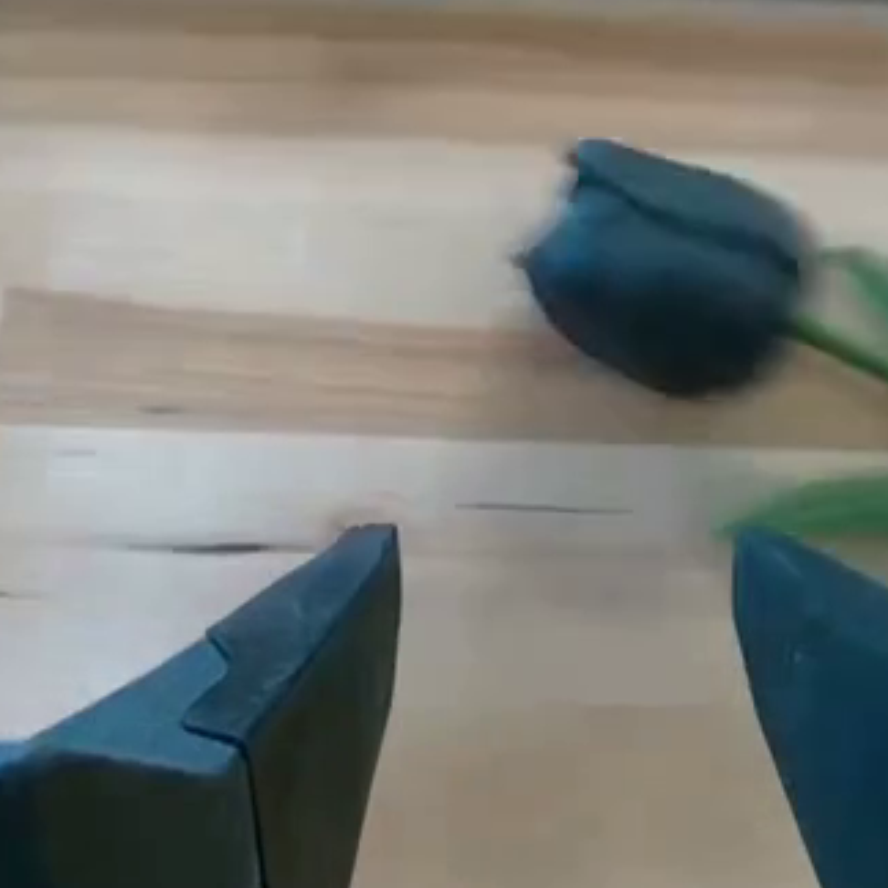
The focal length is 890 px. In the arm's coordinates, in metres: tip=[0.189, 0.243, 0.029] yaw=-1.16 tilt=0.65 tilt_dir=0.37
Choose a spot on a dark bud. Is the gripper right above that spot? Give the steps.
Dark bud: pixel (670, 264)
Where the gripper would land: (548, 607)
Offset right in the image ~ 0.018 m
Offset up in the image ~ 0.052 m
Image right, in the arm's axes = (cos(yaw), sin(yaw)) = (cos(-1.16), sin(-1.16)) = (0.399, -0.917)
Image up, in the arm's axes = (-sin(yaw), cos(yaw)) = (0.917, 0.399)
Move = offset right * image right + offset up * image up = 0.018 * (0.399, -0.917) + 0.052 * (0.917, 0.399) = (0.055, 0.004) m
New position = tip + move = (0.189, 0.243) + (0.055, 0.004) = (0.244, 0.247) m
Length of the move = sqrt(0.055**2 + 0.004**2) = 0.055 m
Lined up (within 0.02 m)? 0.055 >= 0.02, so no
